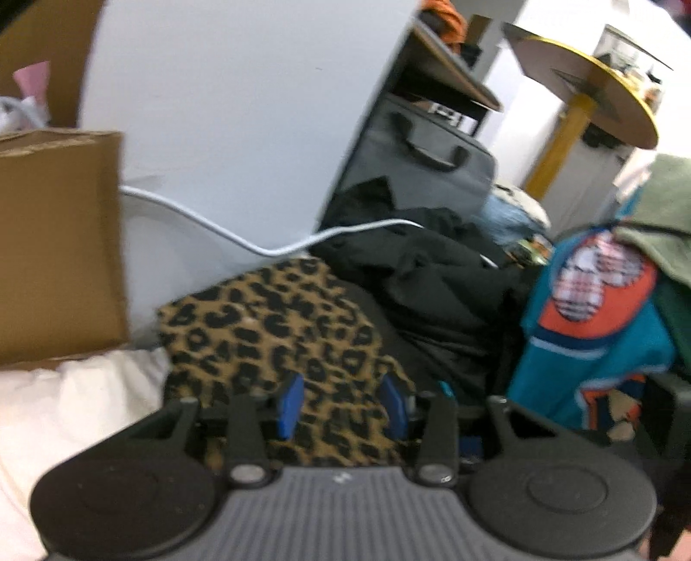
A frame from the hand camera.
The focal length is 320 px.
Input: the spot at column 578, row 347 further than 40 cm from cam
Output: no
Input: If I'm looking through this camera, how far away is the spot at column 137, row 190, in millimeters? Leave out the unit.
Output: 180
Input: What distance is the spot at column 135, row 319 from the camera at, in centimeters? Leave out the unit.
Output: 25
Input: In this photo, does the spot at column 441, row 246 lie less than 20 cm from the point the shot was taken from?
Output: no
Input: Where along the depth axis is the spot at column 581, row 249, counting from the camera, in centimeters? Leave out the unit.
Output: 23
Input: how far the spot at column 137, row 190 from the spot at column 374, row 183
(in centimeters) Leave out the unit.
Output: 41
